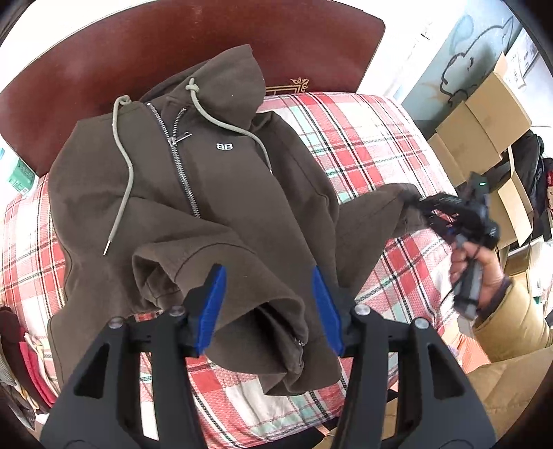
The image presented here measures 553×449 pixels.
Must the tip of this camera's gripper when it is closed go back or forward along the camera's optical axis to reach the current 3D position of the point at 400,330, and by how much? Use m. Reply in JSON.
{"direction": "back", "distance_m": 0.064}

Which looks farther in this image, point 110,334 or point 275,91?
point 275,91

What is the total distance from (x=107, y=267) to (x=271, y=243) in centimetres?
23.1

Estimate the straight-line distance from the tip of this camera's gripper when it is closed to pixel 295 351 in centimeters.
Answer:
9.6

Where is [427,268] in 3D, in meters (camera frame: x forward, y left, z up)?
(0.340, -0.316, -0.096)

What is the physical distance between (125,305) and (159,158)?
21.2 cm

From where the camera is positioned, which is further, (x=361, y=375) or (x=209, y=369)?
(x=209, y=369)

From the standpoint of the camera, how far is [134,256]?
0.757 ft

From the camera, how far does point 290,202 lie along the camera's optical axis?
1.054ft

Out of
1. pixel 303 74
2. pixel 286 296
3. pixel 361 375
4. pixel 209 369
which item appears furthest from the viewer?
pixel 303 74

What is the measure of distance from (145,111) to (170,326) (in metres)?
0.31

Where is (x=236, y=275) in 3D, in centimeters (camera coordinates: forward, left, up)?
(17.4, 2.9, -4.6)

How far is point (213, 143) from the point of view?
0.939 ft

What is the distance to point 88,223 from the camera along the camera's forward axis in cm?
22.5

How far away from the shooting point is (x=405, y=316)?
29.9 centimetres

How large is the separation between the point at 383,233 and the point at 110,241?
0.40m

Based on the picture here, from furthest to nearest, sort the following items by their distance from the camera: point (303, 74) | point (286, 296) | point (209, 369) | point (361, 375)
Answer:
point (303, 74)
point (209, 369)
point (286, 296)
point (361, 375)

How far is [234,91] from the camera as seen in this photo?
0.26 meters

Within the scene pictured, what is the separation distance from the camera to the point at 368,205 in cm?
31.6

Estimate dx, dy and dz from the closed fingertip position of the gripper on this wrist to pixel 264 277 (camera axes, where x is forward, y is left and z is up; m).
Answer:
(0.045, 0.005, -0.013)

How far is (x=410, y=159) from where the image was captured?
42.6cm

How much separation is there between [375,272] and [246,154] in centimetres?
28.1

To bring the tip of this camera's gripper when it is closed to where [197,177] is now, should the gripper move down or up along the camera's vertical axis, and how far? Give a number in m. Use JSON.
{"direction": "up", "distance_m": 0.094}

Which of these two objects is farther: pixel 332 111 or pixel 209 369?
pixel 332 111

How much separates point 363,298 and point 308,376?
0.16 metres

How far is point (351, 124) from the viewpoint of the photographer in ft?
1.38

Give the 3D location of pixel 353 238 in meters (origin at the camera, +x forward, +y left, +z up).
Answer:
(0.306, -0.125, -0.027)
